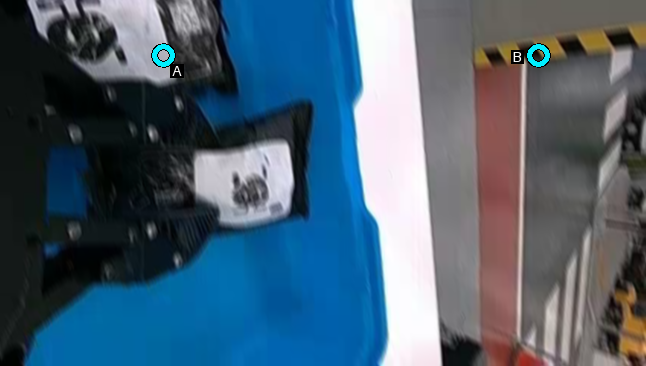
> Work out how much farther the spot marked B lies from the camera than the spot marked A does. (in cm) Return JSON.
{"answer_cm": 163.4}
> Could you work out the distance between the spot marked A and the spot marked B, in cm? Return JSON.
{"answer_cm": 216.0}
